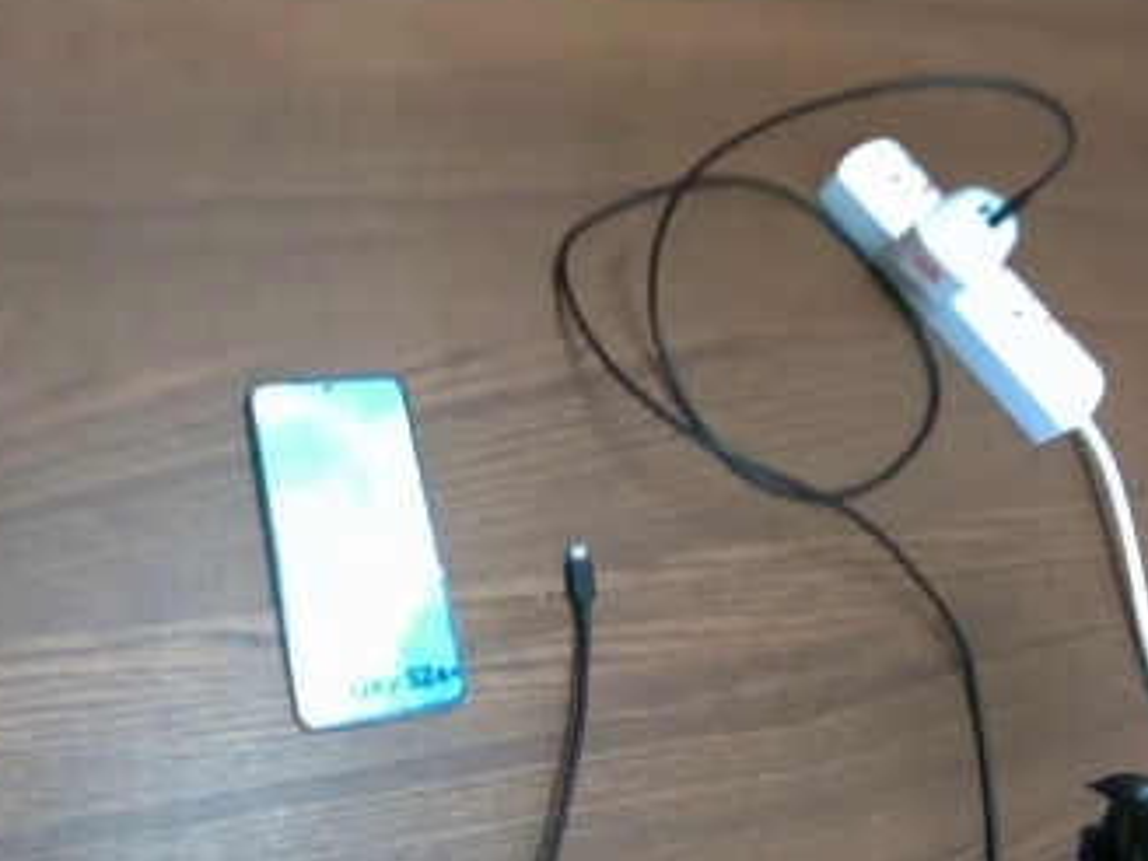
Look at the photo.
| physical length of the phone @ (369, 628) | 16 centimeters |
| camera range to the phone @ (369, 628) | 49 centimeters |
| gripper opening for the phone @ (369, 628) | 7 centimeters |
